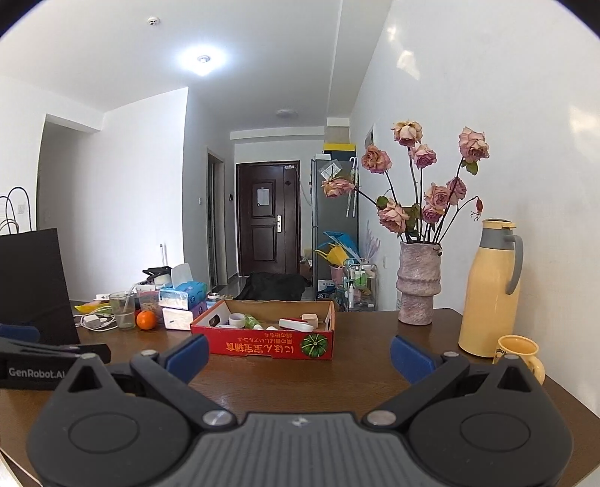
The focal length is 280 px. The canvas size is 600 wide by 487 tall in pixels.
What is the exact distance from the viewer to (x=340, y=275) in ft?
9.45

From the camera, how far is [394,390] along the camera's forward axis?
0.46 metres

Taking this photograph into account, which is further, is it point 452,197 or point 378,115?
point 378,115

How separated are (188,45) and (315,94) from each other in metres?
1.83

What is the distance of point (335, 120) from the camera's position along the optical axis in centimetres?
366.7

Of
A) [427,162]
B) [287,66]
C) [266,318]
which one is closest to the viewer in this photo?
[427,162]

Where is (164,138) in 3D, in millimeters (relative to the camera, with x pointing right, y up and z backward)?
(-1598, 1539, -2705)

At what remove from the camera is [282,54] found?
2148mm

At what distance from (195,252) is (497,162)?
10.803 ft

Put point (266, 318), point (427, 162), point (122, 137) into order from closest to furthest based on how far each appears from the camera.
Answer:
point (427, 162), point (266, 318), point (122, 137)

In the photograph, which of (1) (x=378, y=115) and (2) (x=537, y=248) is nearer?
(2) (x=537, y=248)

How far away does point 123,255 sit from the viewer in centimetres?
294.2

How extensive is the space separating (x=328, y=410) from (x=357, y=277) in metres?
1.86

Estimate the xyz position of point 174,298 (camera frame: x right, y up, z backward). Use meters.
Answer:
(-0.361, -0.078, -0.736)

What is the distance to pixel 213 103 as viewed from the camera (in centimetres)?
323.5

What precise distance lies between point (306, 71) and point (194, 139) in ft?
5.24

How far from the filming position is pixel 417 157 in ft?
1.81

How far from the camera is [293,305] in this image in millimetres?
808

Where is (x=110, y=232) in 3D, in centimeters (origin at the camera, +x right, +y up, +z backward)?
(-241.0, 48.4, -289.8)

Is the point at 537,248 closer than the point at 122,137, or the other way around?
the point at 537,248

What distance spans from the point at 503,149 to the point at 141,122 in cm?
359.0

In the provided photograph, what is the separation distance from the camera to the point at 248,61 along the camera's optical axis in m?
2.25

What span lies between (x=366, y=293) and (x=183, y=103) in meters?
2.90
